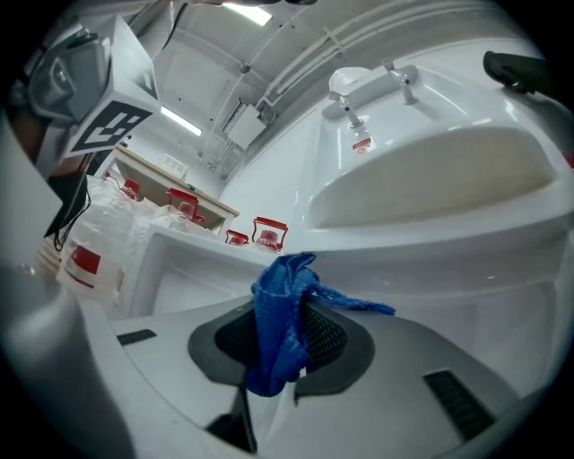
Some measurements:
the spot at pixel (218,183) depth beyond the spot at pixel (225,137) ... 1137 mm
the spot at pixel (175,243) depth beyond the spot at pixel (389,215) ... 113 mm
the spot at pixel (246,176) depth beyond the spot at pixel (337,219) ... 1851 mm
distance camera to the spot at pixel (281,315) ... 79 mm
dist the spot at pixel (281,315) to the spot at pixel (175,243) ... 222 mm
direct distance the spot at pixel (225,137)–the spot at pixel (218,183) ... 1528 mm
